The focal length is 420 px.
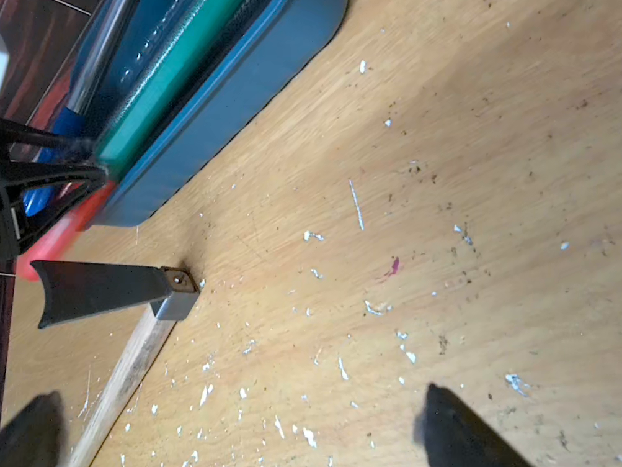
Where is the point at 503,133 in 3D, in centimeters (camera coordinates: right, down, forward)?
(9.2, -4.8, 22.3)

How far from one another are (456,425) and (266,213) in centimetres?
23.7

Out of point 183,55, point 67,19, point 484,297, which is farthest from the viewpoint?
point 67,19

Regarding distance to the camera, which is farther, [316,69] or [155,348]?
[155,348]

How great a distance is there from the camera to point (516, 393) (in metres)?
0.210

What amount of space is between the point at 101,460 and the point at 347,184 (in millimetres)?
370

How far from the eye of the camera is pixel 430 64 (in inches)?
9.86

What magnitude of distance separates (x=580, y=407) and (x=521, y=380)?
0.066 feet

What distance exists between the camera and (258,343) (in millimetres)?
307

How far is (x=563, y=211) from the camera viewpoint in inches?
8.10

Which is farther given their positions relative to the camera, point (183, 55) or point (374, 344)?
point (183, 55)

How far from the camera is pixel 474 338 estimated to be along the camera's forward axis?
0.223 meters

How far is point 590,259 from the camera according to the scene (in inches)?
7.84

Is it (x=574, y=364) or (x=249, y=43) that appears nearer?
(x=574, y=364)

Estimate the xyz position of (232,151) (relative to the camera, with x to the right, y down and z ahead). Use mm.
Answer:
(-70, -68, 357)

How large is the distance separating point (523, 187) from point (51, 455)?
0.210 metres

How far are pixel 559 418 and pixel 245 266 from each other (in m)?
0.199

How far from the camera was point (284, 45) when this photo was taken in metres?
0.270

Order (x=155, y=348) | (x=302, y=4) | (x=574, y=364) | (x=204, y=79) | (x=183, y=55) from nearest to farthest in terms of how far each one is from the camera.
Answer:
(x=574, y=364)
(x=302, y=4)
(x=183, y=55)
(x=204, y=79)
(x=155, y=348)

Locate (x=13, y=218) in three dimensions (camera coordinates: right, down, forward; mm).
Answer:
(-200, -8, 249)

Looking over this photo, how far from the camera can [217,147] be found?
13.69 inches

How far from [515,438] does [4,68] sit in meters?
0.307

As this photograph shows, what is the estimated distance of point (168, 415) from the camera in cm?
36.2
